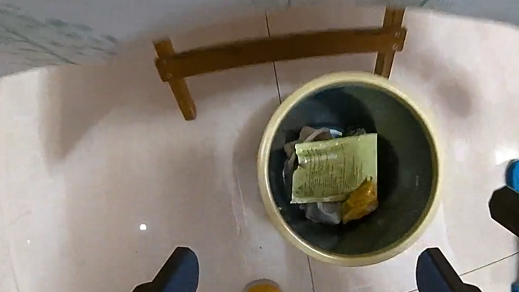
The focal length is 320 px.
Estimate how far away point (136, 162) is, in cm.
59.3
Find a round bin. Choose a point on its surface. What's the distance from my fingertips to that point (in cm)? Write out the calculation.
Where the fingertips would meet: pixel (303, 251), depth ≈ 13.1 cm
Round bin: pixel (344, 100), depth ≈ 47.4 cm
Ahead = object depth − fingertip depth = 47.4 − 13.1 = 34.3 cm
Right of the fingertips ≈ 6.1 cm
Down from the fingertips ≈ -13.5 cm
Total distance = √(ahead² + right² + down²) = √(34.3² + 6.1² + (-13.5)²) = 37.4 cm
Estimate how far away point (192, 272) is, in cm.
11.0
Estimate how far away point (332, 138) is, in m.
0.58
